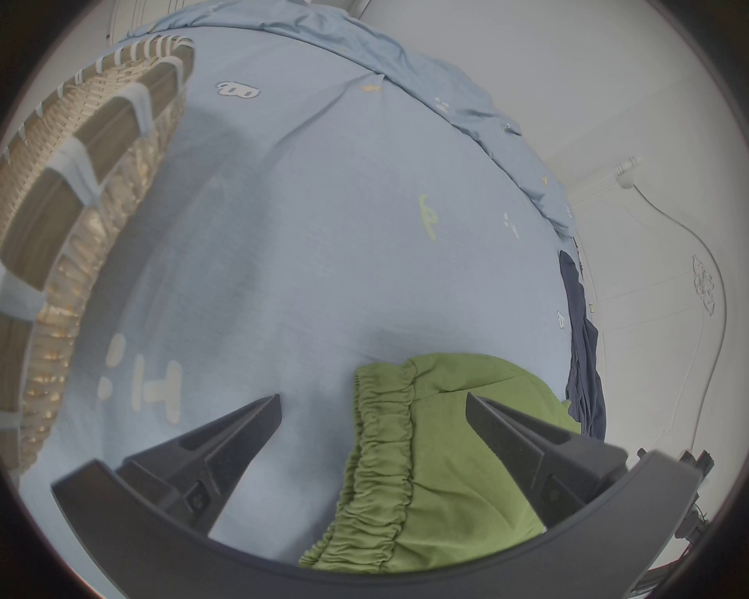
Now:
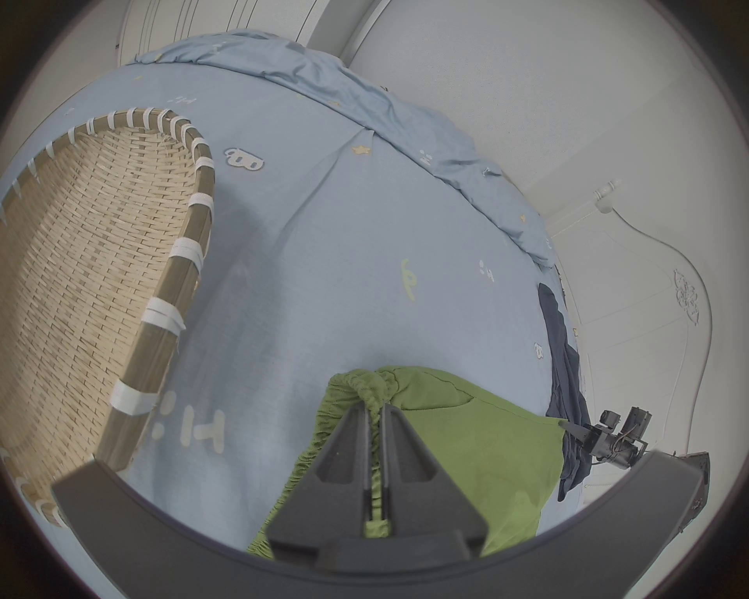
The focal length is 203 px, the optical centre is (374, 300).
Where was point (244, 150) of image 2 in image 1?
[239, 82]
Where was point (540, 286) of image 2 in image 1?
[561, 253]
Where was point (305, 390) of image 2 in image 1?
[293, 337]
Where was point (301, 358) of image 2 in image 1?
[289, 293]
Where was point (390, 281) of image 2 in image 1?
[407, 213]
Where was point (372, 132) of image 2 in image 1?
[382, 76]
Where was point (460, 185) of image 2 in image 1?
[479, 136]
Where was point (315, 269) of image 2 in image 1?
[314, 189]
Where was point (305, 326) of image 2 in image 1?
[297, 253]
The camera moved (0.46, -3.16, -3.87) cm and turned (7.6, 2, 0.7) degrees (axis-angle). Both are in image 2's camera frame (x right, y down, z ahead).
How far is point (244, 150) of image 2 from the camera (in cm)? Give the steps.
Match in image 1: (239, 82)
Lens distortion: too large to triangulate
Estimated depth ≈ 17.7 cm
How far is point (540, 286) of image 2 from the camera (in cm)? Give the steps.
Match in image 1: (561, 253)
Lens distortion: too large to triangulate
Estimated depth ≈ 49.6 cm
